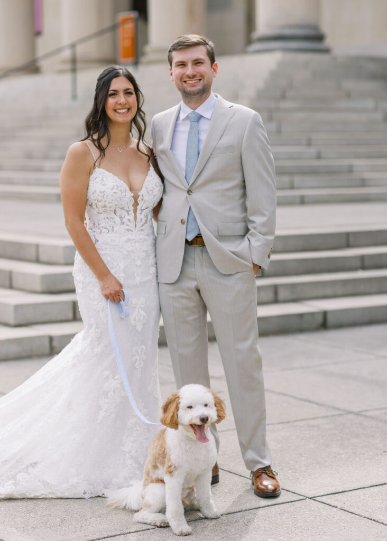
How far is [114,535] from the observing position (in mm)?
3885

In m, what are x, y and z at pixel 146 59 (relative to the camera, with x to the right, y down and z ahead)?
(-1.29, -5.74, 22.50)

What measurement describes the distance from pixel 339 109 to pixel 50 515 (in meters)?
14.4

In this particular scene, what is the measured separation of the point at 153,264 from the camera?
15.2 feet

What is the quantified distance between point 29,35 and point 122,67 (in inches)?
987

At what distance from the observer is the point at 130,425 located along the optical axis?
463cm

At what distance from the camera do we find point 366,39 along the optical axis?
2311 centimetres

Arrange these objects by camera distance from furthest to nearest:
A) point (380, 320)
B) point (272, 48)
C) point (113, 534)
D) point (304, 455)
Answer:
point (272, 48) > point (380, 320) > point (304, 455) > point (113, 534)

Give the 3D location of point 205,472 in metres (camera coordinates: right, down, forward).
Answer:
(0.06, 0.99, 4.04)

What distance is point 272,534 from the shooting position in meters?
3.87

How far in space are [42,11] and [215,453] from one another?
29788 millimetres

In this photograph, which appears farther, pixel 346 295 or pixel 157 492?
pixel 346 295

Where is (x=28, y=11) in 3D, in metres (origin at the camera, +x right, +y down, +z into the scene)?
(-5.62, -8.82, 28.14)

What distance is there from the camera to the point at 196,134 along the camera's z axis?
14.7 feet

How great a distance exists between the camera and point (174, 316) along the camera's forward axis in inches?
178

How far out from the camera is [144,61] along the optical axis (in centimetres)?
2258

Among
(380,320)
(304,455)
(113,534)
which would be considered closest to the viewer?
(113,534)

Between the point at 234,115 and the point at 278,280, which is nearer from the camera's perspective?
the point at 234,115

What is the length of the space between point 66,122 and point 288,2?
233 inches

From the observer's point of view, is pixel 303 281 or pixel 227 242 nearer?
pixel 227 242

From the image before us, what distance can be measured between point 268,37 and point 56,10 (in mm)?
14168

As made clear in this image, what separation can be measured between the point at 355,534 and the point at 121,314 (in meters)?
1.67

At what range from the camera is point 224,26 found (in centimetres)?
2870
